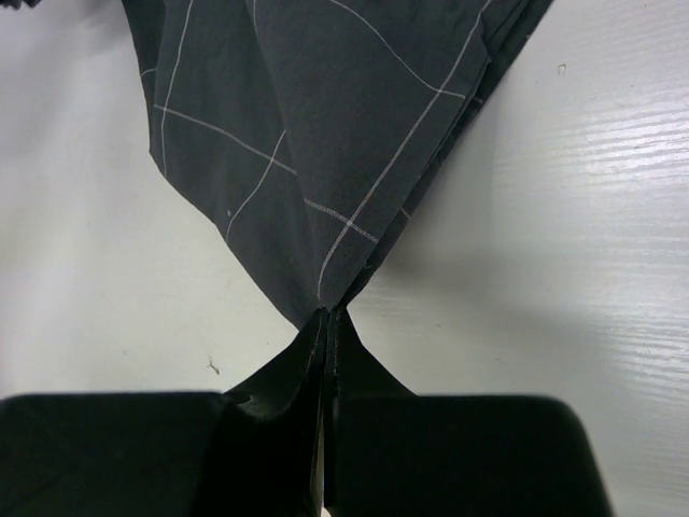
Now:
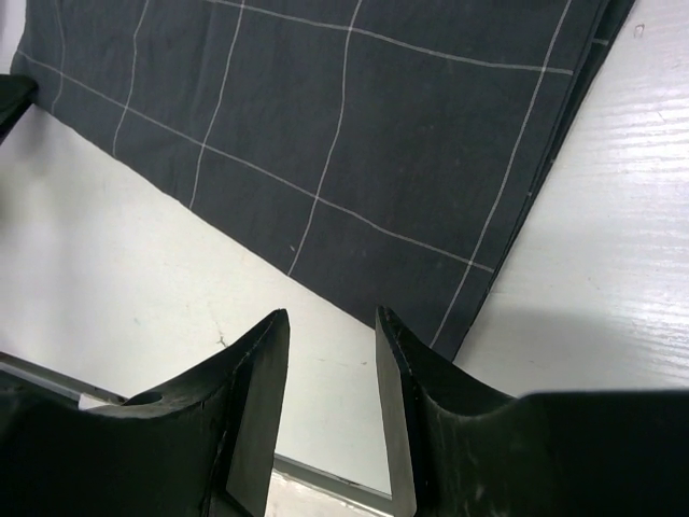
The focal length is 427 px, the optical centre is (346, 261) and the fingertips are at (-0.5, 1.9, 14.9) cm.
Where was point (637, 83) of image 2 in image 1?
[564, 112]
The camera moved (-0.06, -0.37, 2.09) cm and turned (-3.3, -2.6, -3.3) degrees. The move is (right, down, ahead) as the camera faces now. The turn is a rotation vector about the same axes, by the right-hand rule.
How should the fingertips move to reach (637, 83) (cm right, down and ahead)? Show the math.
Same point in image 1: (564, 112)
Lens distortion: small
With the camera's turn undone = (564, 112) rotated by (3.3, 2.6, 3.3) degrees = (604, 94)
Shift in x = 604 − 637 = -33 px
Pixels from centre = 604 − 346 = 258 px
Depth = (focal length × move right − pixels from centre × move ahead) / shift = (427 × (-0.06) − 258 × 2.09) / (-33) = (-25.62 − 539.22) / (-33) = -564.84 / (-33) = 17.1 cm
Right of the camera ≈ 11.8 cm
Down from the camera ≈ -7.2 cm
Offset = (right, down, depth) − fingertips = (11.8, -7.2, 17.1) − (-0.5, 1.9, 14.9) = (12.3, -9.1, 2.2) cm
Is that point where the fingertips would close? no
